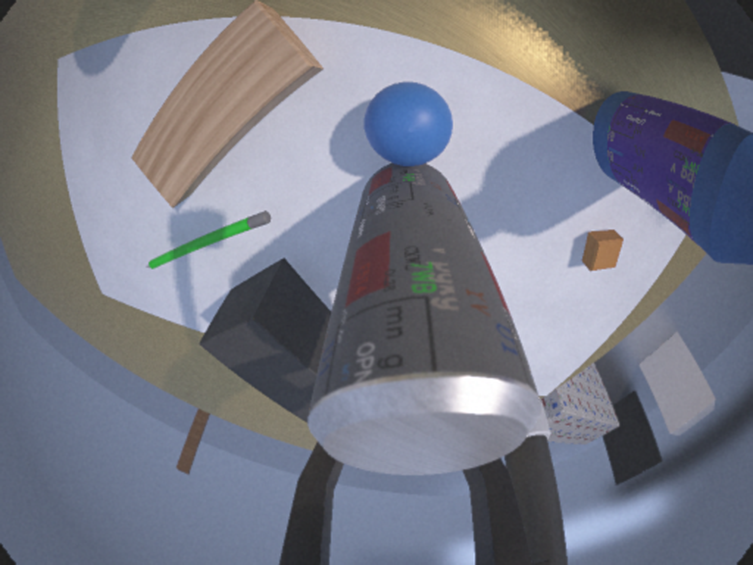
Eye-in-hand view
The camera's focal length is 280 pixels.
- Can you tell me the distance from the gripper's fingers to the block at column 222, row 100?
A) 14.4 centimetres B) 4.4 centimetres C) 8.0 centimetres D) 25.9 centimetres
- A) 14.4 centimetres
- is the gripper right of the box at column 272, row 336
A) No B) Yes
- B) Yes
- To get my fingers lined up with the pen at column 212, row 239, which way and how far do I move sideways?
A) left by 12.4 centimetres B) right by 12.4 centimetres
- A) left by 12.4 centimetres
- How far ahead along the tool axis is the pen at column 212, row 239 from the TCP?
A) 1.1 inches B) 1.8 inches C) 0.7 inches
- B) 1.8 inches
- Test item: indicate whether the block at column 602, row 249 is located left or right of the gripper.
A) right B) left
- A) right
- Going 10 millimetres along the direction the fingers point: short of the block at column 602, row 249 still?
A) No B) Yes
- B) Yes
